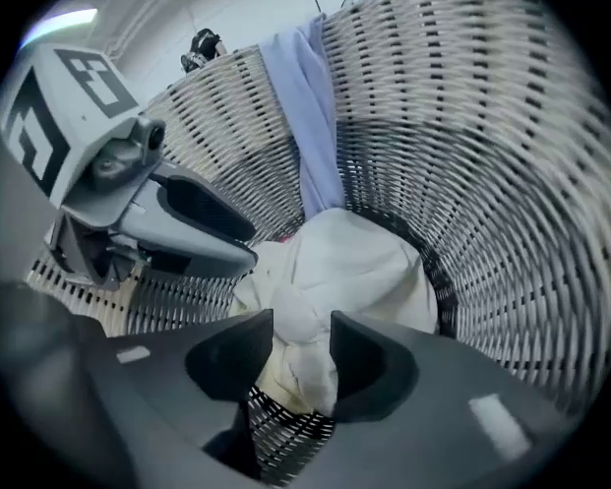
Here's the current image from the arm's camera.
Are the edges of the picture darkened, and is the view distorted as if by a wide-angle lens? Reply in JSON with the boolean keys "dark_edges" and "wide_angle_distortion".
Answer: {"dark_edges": true, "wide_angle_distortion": true}
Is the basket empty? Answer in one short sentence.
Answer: No, there is fabric inside it.
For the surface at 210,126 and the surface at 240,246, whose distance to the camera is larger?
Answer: The surface at 210,126.
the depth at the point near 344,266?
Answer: About 16.5 cm.
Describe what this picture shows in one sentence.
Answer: A gripper holds part of a white cloth inside a grey woven basket, with a light blue cloth draped over the basket's side and another gripper with black-and-white markers reaching in from the left.
